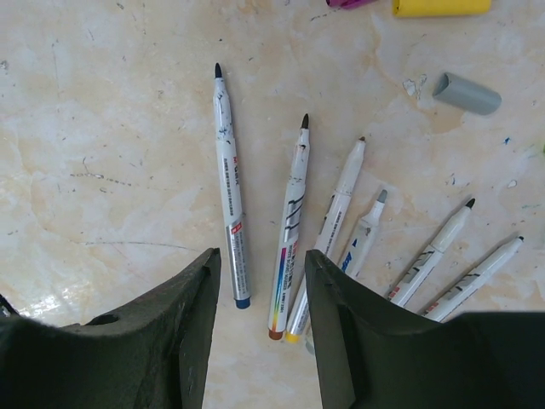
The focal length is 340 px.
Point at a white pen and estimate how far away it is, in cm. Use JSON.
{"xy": [226, 149], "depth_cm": 16.8}
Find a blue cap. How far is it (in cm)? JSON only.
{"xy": [243, 304], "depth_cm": 19.7}
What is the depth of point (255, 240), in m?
0.195
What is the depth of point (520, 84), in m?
0.171
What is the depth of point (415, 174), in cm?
18.5
